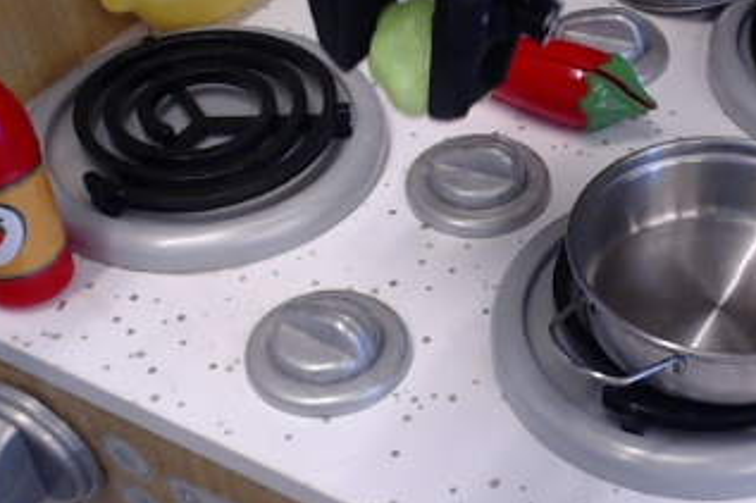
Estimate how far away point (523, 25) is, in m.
0.406
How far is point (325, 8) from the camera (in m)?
0.436
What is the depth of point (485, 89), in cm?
44.5
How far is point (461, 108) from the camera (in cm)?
43.1
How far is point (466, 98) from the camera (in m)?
0.428
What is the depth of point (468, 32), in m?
0.406
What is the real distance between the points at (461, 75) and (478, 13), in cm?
2.5
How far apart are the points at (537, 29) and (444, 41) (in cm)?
2.9
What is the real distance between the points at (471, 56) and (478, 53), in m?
0.002
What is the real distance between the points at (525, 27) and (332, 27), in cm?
7.0
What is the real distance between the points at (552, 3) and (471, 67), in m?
0.031
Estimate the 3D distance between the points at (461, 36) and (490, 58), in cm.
2.9
